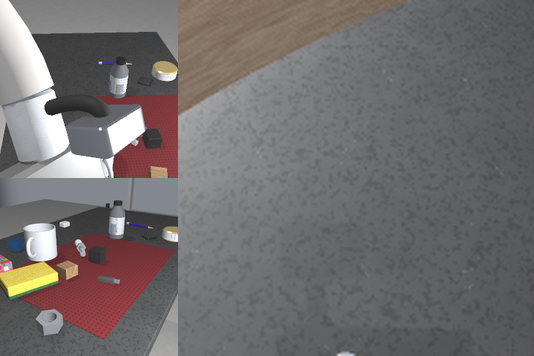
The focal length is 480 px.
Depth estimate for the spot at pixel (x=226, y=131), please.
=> About 19.7 in.
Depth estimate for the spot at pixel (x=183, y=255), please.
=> About 16.4 in.
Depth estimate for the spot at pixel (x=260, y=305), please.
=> About 15.2 in.
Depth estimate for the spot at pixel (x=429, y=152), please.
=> About 18.8 in.
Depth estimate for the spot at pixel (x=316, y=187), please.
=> About 17.9 in.
